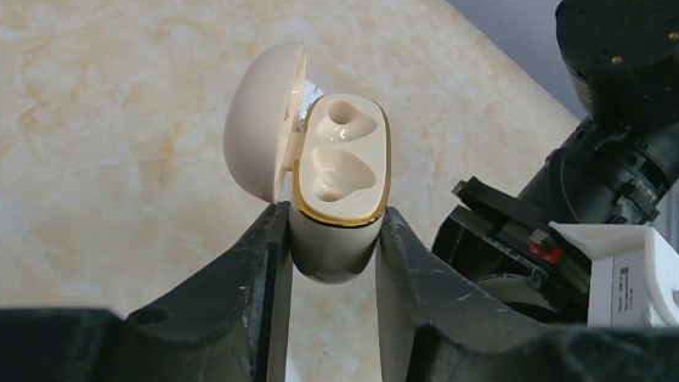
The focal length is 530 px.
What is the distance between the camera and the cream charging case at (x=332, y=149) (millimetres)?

124 millimetres.

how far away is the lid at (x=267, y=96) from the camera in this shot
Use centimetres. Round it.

12 centimetres.

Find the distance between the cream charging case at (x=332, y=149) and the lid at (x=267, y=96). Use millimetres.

19 millimetres.

